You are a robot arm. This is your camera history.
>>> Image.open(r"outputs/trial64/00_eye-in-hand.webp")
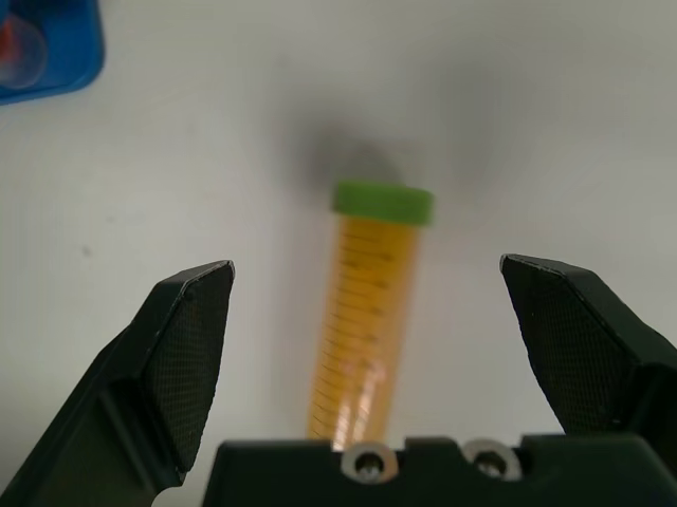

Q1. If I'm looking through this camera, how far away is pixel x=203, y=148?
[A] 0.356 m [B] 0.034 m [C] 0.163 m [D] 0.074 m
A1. C

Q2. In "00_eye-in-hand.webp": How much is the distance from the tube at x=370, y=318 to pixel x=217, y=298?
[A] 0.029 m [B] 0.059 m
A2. B

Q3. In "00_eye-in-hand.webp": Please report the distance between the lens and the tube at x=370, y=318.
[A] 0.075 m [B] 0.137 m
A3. B

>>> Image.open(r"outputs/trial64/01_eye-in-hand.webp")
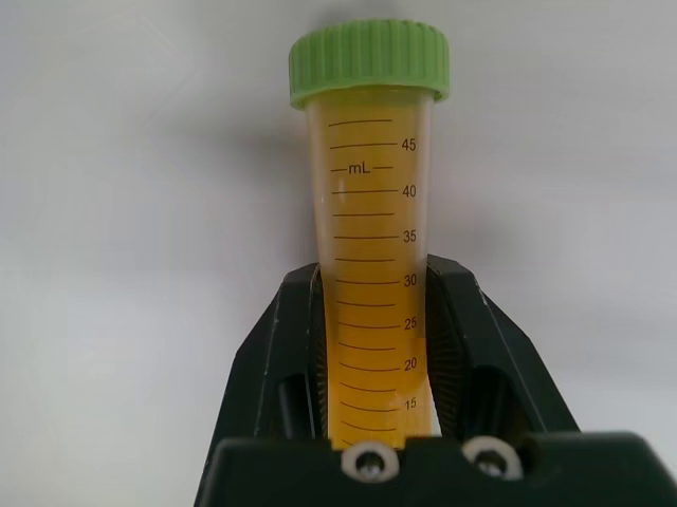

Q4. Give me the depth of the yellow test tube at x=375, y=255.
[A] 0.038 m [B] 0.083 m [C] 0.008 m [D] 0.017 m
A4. B

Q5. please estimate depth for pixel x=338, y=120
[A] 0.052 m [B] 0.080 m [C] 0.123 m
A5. B

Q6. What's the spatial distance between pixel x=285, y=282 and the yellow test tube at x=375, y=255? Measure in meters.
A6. 0.019 m

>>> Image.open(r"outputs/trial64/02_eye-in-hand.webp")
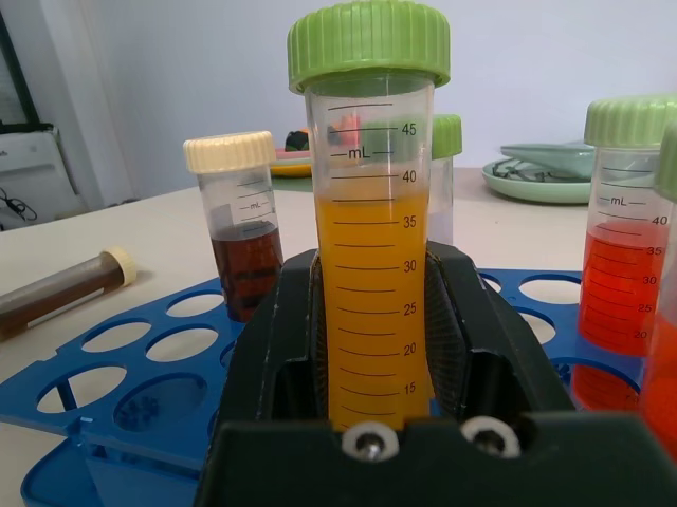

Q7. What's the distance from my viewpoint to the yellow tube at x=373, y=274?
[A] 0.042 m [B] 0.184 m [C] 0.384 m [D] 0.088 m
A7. D

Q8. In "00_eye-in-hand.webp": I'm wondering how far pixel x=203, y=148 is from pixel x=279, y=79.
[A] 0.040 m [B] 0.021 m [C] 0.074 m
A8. A

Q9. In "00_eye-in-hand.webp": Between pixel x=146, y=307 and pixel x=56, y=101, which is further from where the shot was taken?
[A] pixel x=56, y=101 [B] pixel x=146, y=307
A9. A

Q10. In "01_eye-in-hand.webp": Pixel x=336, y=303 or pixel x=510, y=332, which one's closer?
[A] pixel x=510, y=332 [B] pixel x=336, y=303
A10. A

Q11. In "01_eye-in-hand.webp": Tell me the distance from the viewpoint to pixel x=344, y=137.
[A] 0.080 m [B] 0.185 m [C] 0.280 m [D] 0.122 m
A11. A

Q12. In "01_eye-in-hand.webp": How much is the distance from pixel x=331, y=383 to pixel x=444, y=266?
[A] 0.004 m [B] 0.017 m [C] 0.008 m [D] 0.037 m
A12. D

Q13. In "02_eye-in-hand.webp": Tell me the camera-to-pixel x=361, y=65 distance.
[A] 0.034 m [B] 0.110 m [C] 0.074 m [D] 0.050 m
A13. C

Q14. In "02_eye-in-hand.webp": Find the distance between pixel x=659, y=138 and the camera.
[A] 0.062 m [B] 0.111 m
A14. B

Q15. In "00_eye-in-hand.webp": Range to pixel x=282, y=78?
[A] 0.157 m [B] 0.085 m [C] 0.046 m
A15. A

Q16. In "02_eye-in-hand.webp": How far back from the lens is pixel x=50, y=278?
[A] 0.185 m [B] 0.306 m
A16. B

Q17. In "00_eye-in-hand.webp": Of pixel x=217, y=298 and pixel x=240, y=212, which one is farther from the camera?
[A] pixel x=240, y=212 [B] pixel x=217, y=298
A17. A

